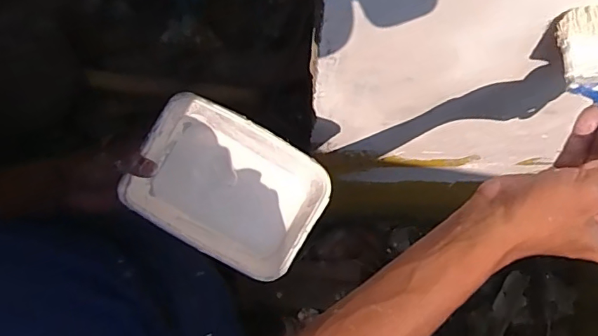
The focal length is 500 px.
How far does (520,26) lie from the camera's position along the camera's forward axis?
0.37m

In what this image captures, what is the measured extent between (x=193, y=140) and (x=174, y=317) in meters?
0.18

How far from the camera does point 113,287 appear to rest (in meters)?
0.44

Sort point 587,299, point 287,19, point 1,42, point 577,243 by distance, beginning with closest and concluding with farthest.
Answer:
point 577,243, point 1,42, point 587,299, point 287,19

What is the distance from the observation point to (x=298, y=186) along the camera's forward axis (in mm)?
518

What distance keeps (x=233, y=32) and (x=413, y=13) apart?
135.3cm

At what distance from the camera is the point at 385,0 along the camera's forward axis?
1.103 feet

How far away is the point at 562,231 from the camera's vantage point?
0.991 ft

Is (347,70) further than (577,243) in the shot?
Yes

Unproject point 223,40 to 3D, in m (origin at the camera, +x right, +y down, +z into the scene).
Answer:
(-0.243, -0.411, 1.602)

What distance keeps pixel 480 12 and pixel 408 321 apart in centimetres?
22.2

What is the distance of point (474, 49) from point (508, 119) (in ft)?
0.63

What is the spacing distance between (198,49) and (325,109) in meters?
1.16

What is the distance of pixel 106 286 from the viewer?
435 mm

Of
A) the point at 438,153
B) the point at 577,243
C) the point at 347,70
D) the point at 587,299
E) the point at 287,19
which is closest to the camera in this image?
the point at 577,243

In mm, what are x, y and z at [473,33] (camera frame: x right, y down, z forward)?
(134, -103, 380)

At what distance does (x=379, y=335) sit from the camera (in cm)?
35.1

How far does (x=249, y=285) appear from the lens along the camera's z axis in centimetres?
92.0

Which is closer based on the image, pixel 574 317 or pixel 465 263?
pixel 465 263

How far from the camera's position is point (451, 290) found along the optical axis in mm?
332

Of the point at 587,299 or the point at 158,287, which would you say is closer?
the point at 158,287

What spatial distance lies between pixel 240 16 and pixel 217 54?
17.0 centimetres

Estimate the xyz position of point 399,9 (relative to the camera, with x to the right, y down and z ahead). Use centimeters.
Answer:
(7.0, -11.1, 34.6)
